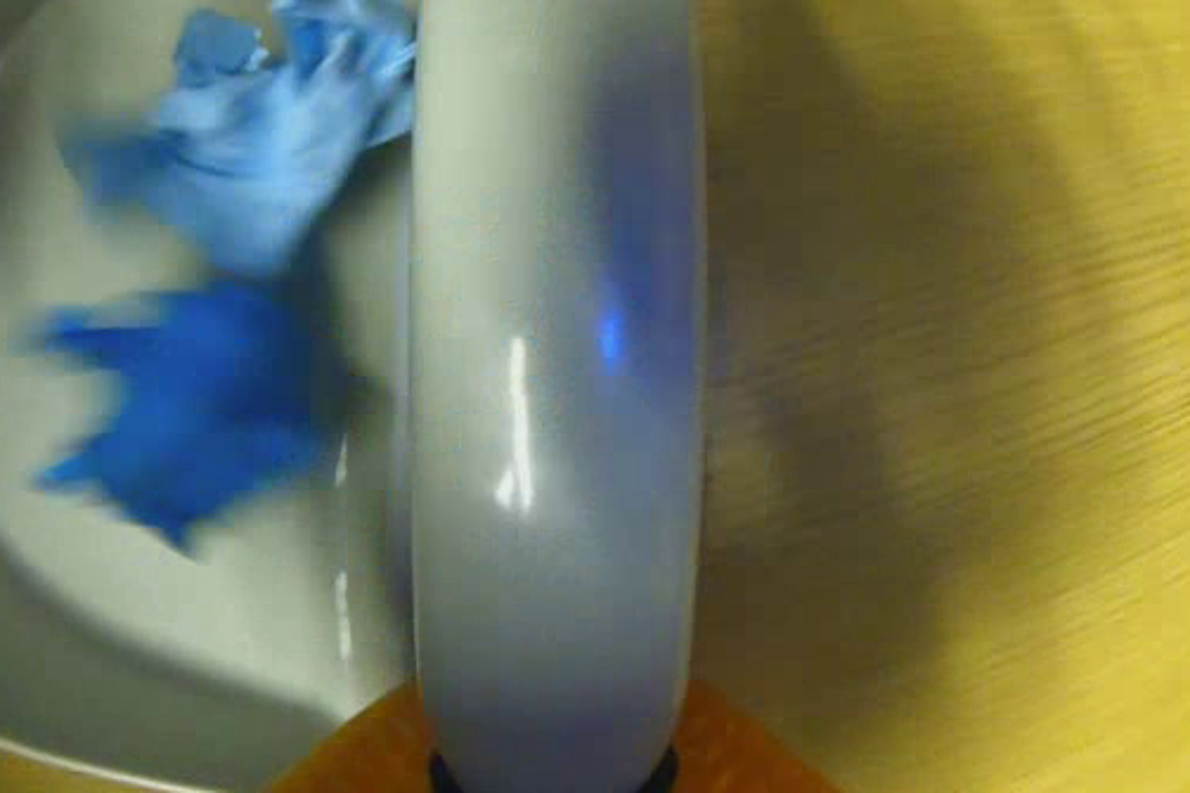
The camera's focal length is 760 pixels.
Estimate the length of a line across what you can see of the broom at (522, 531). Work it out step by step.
Real size ≈ 3.5 cm
Edges: (413, 530), (699, 534)
Apparent size = √((699 - 413)² + (534 - 530)²) = 286 px
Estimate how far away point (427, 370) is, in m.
0.089
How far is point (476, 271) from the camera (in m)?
0.085
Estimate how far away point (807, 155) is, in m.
0.147
